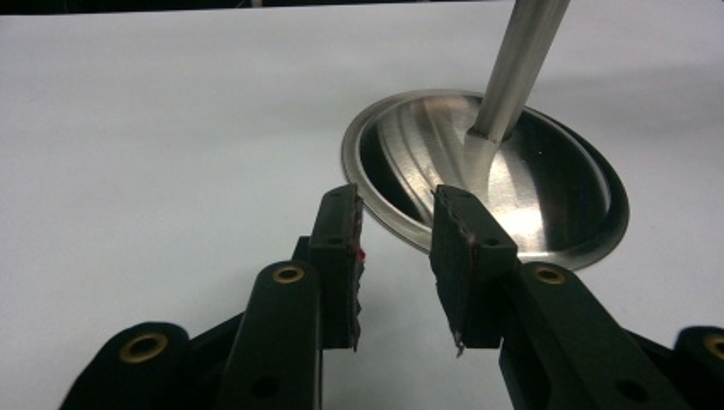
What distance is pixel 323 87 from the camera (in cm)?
24.4

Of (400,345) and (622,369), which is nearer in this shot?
(622,369)

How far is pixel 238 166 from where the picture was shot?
0.601 feet

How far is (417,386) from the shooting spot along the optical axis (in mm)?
116

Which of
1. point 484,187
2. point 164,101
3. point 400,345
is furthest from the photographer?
point 164,101

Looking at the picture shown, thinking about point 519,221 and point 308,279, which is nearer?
point 308,279

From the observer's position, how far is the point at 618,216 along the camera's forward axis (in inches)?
6.90

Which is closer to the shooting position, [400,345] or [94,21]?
[400,345]

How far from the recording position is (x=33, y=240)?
144mm

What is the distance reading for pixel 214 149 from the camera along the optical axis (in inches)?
7.52

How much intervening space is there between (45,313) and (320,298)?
0.117 m

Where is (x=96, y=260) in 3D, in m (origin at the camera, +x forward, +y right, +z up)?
(0.139, -0.101, -0.021)

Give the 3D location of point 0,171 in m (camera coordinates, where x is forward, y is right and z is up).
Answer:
(0.168, -0.165, 0.015)

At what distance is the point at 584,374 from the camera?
49 mm

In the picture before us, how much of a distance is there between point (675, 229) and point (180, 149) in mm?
246

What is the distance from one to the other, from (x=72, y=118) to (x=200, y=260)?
0.426 feet

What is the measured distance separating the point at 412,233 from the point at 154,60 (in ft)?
0.719

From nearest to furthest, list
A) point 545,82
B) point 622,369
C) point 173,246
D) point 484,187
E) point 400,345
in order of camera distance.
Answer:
point 622,369, point 400,345, point 173,246, point 484,187, point 545,82

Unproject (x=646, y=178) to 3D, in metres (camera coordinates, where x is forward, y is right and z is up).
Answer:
(0.203, 0.156, 0.015)

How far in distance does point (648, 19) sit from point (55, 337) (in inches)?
22.43

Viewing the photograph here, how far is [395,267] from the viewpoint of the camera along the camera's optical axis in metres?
0.148

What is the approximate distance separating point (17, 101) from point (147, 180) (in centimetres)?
11.0

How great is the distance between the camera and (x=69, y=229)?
14.8 centimetres
